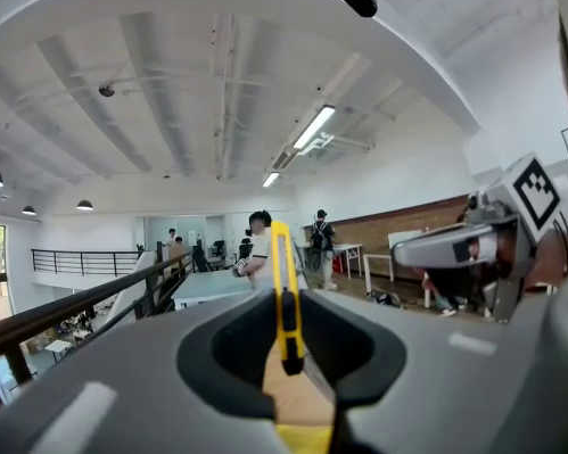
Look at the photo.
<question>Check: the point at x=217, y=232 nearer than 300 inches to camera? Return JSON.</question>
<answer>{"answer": true}</answer>
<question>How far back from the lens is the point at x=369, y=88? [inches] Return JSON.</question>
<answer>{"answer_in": 79.3}</answer>
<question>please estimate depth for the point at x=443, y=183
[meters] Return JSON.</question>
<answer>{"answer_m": 2.102}</answer>
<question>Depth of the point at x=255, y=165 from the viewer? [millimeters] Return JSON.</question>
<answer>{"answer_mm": 5210}</answer>
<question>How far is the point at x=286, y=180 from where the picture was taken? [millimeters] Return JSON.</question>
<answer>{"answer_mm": 6269}</answer>
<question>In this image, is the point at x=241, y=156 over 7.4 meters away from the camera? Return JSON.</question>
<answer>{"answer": false}</answer>
